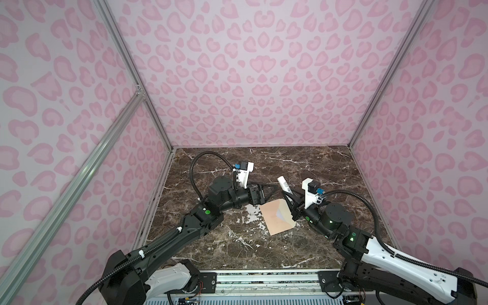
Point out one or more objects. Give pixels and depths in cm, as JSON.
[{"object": "aluminium frame diagonal bar", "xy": [132, 106], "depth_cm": 85.4}]
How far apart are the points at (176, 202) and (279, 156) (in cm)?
64.4
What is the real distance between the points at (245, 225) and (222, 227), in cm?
10.6
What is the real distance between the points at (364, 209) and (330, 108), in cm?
56.2
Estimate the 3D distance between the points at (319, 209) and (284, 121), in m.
0.66
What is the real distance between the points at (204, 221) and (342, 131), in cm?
102.7
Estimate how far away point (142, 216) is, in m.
0.99
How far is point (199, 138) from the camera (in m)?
1.23
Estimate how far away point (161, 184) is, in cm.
108.6
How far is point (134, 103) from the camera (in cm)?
86.7
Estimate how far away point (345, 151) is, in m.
1.21
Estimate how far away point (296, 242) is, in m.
0.85
